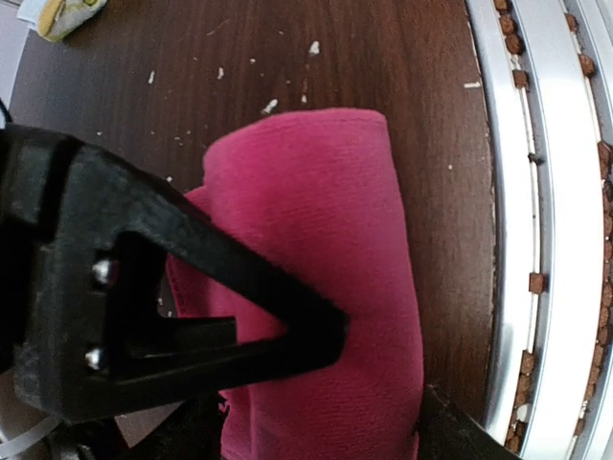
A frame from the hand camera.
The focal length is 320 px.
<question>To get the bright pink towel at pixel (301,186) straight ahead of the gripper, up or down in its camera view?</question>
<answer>Up.</answer>
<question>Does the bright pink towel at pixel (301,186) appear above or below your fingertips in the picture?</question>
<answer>Above.</answer>
